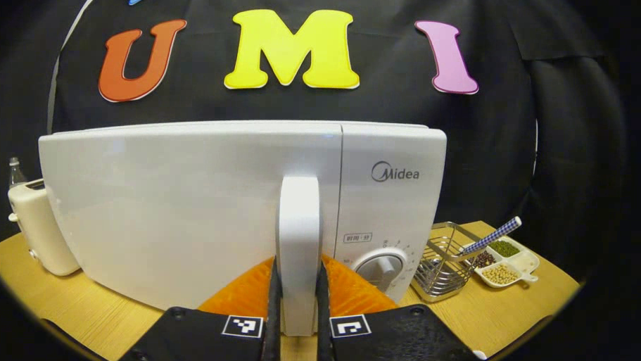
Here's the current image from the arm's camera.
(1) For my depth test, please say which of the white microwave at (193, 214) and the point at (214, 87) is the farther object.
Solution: The point at (214, 87)
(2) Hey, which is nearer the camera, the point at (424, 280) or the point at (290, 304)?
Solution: The point at (290, 304)
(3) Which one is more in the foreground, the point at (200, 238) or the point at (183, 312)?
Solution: The point at (183, 312)
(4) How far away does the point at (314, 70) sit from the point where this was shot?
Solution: 19.9 inches
